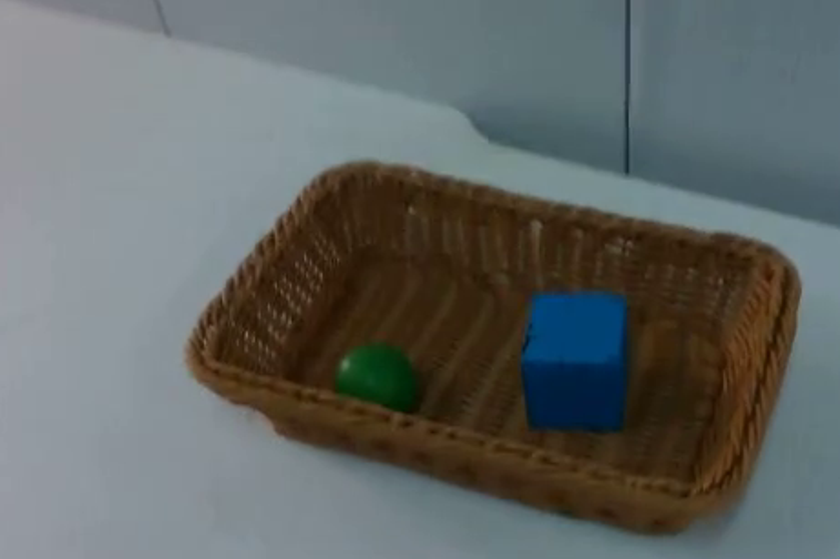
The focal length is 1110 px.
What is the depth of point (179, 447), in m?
0.601
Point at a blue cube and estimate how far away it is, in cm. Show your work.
Location: (576, 330)
Edges: (574, 294), (574, 428)
Span in the image = 428 - 294 = 134 px
Actual span ~ 7.0 cm
Distance = focal length * actual span / span in the image = 1110 * 7.0 / 134 = 58.0 cm
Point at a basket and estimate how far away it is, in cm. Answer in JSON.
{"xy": [414, 261], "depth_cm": 66.9}
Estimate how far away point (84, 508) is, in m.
0.575
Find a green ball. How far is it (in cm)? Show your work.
Location: (378, 376)
Edges: (341, 362), (417, 385)
Span in the image = sqrt((417 - 341)**2 + (385 - 362)**2) = 79 px
Actual span ~ 4.0 cm
Distance = focal length * actual span / span in the image = 1110 * 4.0 / 79 = 56.2 cm
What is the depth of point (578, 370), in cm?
53.8
